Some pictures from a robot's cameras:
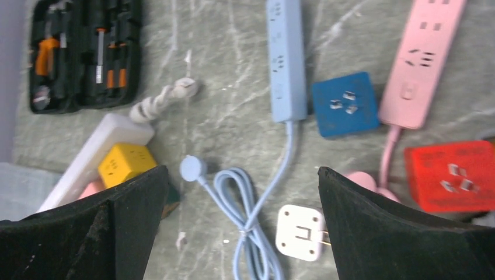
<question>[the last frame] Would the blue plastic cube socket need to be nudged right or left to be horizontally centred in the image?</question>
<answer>left</answer>
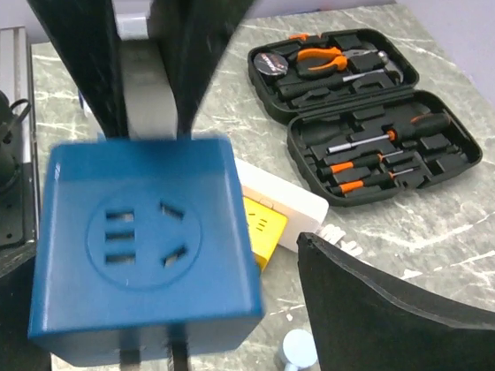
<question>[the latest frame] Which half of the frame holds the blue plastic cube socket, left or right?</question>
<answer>left</answer>
